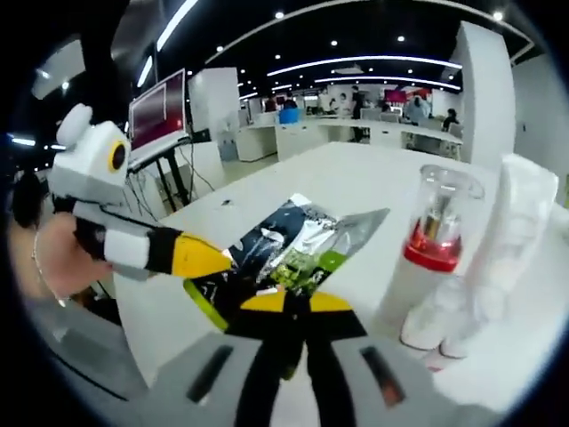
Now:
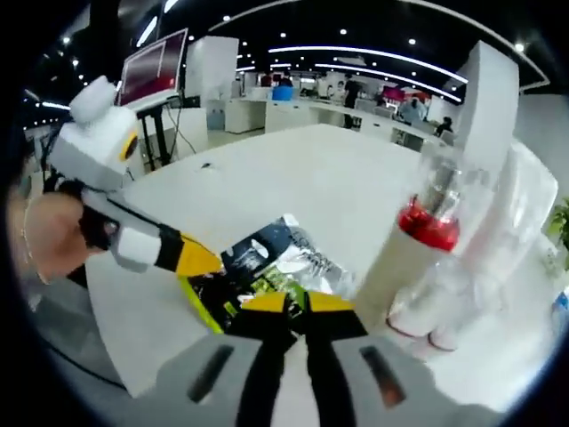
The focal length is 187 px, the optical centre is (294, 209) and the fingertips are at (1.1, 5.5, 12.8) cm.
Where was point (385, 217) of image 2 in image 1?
[400, 226]
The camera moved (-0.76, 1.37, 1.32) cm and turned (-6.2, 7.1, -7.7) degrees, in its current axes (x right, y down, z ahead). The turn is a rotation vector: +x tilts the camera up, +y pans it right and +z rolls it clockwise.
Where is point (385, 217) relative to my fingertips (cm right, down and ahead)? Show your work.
Same point in image 1: (400, 226)
Lens distortion: too large to triangulate
Depth ≈ 29.6 cm
Right of the camera ≈ 15.8 cm
Down from the camera ≈ 1.4 cm
From the fingertips = (right, down, depth) - fingertips = (15.8, 1.4, 29.6) - (1.1, 5.5, 12.8) = (14.7, -4.1, 16.8) cm
Is that point where the fingertips would close? no
